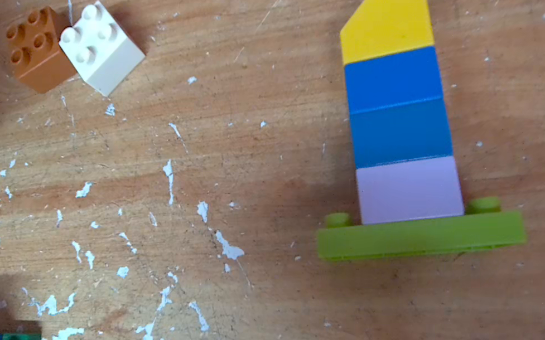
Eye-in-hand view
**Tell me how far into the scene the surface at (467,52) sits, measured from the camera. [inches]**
Estimated at 6.9 inches.

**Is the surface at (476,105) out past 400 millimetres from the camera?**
no

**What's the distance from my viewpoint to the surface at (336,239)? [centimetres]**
The camera is 13.6 centimetres from the surface at (336,239).

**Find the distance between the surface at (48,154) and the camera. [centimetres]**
Roughly 21.0 centimetres.

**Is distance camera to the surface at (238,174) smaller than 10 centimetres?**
no

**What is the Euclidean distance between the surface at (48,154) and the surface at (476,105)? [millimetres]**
Looks like 221 millimetres.

